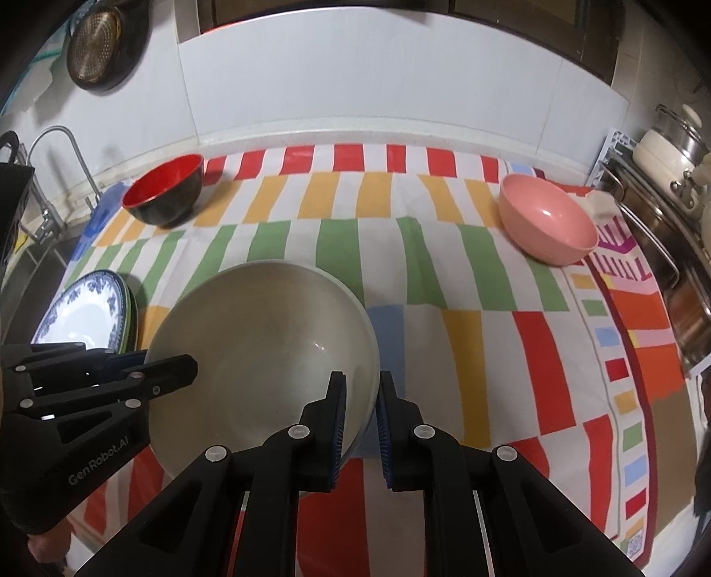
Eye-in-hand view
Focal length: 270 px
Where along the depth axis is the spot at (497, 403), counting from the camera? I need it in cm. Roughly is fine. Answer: 16 centimetres
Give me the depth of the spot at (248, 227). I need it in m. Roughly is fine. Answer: 0.26 metres
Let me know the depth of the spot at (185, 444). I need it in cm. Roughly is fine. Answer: 11 centimetres
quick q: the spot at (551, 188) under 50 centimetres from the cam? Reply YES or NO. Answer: YES
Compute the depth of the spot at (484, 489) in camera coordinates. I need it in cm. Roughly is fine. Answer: 6 centimetres
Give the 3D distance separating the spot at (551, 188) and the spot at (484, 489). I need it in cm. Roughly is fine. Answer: 33 centimetres
